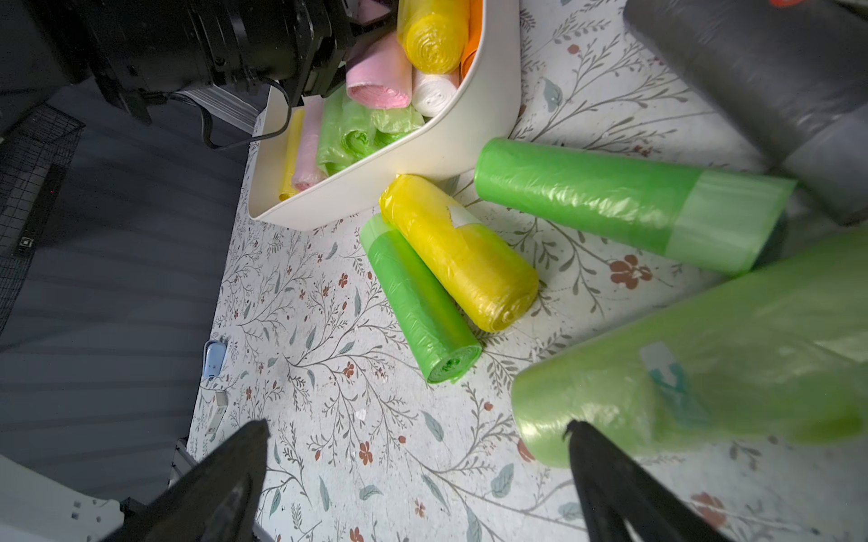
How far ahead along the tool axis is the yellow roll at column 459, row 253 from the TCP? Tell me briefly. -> About 0.118 m, forward only.
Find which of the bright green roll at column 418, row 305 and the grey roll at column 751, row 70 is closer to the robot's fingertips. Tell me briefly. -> The bright green roll is nearest.
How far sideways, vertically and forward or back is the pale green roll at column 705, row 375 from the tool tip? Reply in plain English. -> 0.103 m to the right, 0.005 m up and 0.021 m forward, relative to the hand.
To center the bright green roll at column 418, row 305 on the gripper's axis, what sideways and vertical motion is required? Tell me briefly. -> Shift 0.003 m to the left and 0.034 m down.
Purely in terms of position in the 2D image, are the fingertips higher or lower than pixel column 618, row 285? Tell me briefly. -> The fingertips are lower in the 2D image.
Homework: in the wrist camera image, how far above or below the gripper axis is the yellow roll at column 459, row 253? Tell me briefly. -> 0.006 m up in the wrist view.
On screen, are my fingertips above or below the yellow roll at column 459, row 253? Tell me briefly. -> The fingertips appear below the yellow roll at column 459, row 253 in the picture.
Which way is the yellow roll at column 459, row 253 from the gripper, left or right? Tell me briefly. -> Right.
